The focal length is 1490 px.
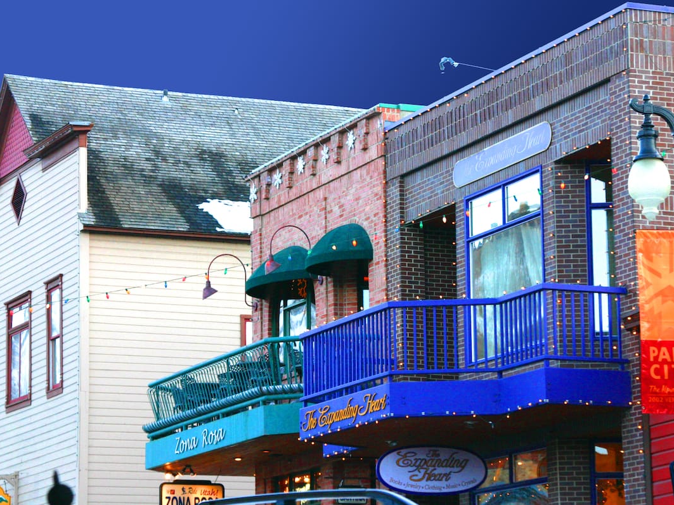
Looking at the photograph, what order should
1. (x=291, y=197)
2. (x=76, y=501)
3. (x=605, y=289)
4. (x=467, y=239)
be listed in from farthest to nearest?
(x=76, y=501) → (x=291, y=197) → (x=467, y=239) → (x=605, y=289)

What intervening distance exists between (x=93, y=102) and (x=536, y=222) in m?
17.8

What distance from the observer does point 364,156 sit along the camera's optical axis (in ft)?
70.7

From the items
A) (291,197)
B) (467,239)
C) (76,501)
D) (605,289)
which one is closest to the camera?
(605,289)

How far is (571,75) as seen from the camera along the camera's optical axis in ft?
56.6

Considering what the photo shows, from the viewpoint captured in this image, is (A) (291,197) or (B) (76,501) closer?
(A) (291,197)

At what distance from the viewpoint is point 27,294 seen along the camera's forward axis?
31295 millimetres

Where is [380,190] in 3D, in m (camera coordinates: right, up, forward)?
(0.62, 0.87, 21.00)

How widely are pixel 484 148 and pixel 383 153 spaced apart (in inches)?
96.4

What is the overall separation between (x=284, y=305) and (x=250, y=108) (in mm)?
12312

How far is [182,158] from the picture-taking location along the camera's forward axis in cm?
3280

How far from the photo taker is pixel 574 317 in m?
16.2

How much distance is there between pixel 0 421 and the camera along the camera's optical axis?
31986mm

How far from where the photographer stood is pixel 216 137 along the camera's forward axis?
3395cm

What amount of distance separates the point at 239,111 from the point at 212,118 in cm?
101

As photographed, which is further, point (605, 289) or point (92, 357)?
point (92, 357)

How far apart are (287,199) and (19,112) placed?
10.5 metres

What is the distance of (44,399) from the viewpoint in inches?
1185

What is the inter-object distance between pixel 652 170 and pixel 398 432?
7.05m

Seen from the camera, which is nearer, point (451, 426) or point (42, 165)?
point (451, 426)

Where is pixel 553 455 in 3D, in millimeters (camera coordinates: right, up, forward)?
(2526, -2377, 17426)

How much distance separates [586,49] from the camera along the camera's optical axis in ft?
55.6

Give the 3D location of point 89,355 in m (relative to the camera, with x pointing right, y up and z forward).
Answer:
(-4.82, -2.00, 29.05)
